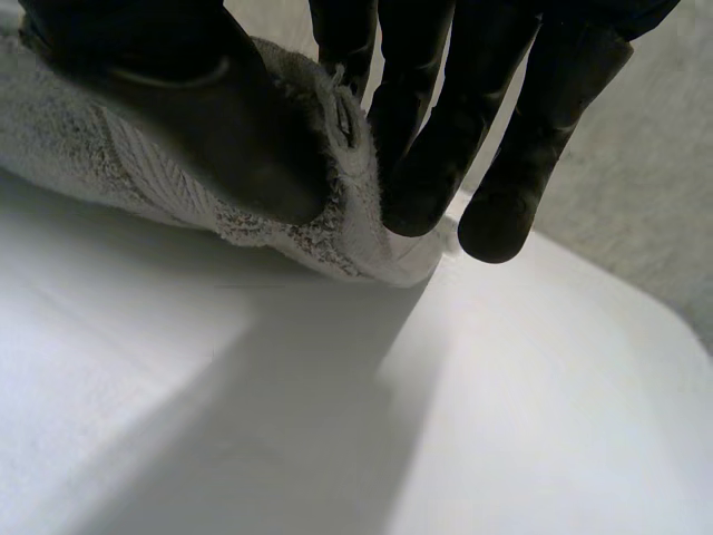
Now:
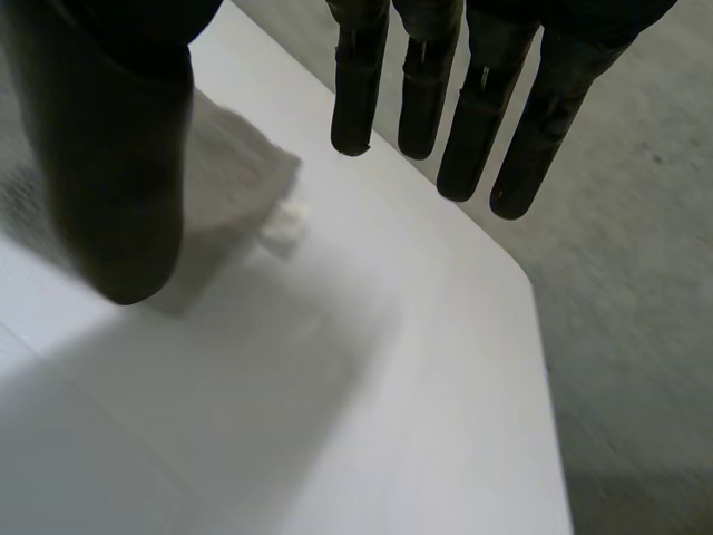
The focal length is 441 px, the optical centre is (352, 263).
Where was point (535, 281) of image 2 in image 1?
[687, 319]
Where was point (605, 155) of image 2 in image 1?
out of view
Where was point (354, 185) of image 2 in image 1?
[506, 274]
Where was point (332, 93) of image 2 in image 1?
hidden
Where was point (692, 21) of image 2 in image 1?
out of view
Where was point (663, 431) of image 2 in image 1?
out of view
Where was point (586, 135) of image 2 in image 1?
out of view
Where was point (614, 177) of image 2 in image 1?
out of view
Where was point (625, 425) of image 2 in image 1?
out of view
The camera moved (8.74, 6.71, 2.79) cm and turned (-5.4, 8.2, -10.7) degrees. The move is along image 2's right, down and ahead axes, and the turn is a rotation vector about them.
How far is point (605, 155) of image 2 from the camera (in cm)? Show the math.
Match in image 1: out of view, so can't triangulate
Depth: about 54.6 cm
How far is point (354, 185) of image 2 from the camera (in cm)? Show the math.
Match in image 1: (506, 274)
Lens distortion: small
Corrected for the turn = (506, 274) rotated by (5.4, -8.2, 10.7) degrees = (438, 255)
Disparity in x = 438 - 354 = 84 px
Pixels from centre = 438 - 352 = 86 px
Depth = (focal length * move right - pixels from centre * move ahead) / disparity = (441 * 8.74 - 86 * 2.79) / 84 = (3854.34 - 239.94) / 84 = 3614.4 / 84 = 43.0 cm
